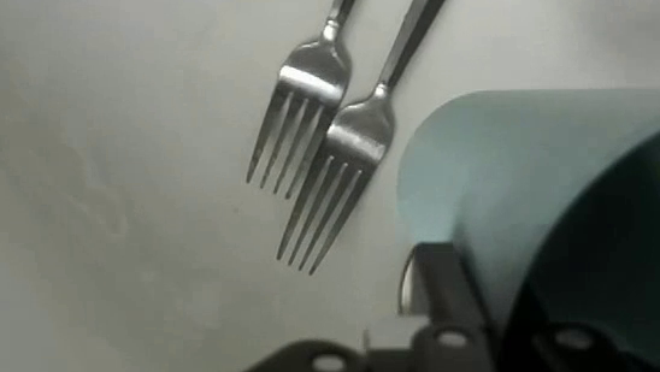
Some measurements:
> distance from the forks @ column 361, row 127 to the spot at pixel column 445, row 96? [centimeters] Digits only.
4
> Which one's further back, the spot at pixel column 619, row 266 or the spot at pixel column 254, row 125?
spot at pixel column 254, row 125
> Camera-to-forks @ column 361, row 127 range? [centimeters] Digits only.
39
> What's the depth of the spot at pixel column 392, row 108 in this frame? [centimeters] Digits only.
39
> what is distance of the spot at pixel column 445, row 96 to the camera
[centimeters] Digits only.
39
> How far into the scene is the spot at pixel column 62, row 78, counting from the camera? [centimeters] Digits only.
39
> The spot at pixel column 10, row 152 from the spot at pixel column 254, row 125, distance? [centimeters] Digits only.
11
